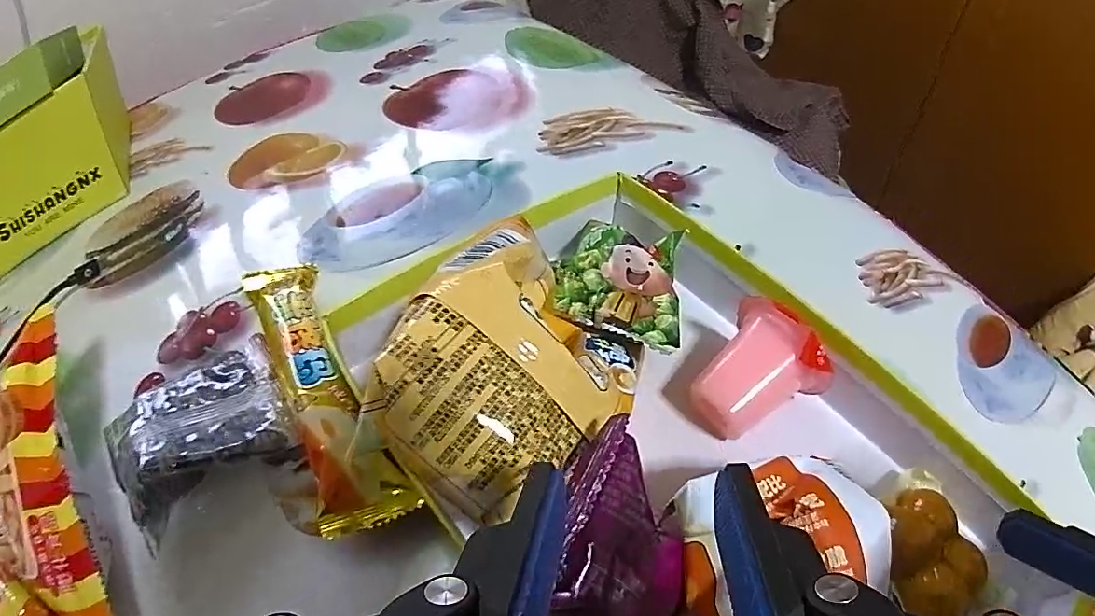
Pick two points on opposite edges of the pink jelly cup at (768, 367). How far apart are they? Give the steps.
Actual size ≈ 4.8 cm
Edge pixels: (725, 439), (797, 321)
Size in the image = √((797 − 725)² + (439 − 321)²) = 138 px
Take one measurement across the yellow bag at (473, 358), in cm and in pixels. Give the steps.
Actual size ≈ 6.1 cm
Edge pixels: (418, 294), (563, 463)
Size in the image = √((563 − 418)² + (463 − 294)²) = 223 px
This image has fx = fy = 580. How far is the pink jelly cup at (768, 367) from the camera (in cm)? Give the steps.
Distance = focal length × actual size ÷ size in the image = 580 × 4.8 ÷ 138 = 20.2 cm
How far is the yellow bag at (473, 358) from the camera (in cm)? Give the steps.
Distance = focal length × actual size ÷ size in the image = 580 × 6.1 ÷ 223 = 15.9 cm
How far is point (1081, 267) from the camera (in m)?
0.696
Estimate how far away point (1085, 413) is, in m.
0.240
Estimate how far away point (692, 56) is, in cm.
67.3
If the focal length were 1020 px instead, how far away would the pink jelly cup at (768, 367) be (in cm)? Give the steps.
Distance = focal length × actual size ÷ size in the image = 1020 × 4.8 ÷ 138 = 35.5 cm
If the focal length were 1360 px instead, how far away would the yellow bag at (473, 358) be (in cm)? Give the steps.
Distance = focal length × actual size ÷ size in the image = 1360 × 6.1 ÷ 223 = 37.2 cm
